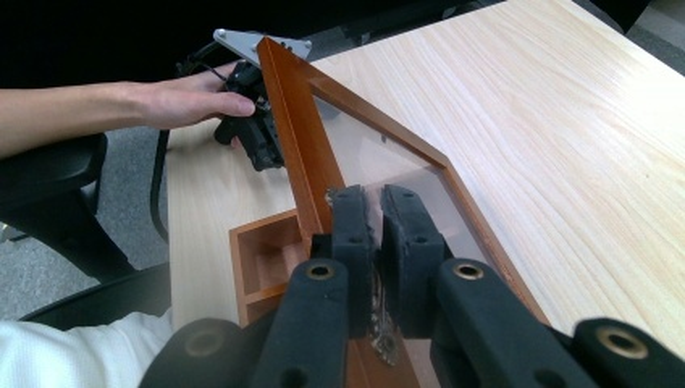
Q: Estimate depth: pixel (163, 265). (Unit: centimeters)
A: approx. 50.7 cm
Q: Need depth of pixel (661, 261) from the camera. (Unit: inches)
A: approx. 11.6 in
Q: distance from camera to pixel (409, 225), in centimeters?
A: approx. 8.5 cm
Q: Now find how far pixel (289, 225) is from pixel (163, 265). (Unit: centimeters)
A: approx. 29.9 cm
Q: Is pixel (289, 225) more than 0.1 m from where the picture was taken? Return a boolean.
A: true
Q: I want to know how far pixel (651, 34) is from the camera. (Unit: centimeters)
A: approx. 139.2 cm
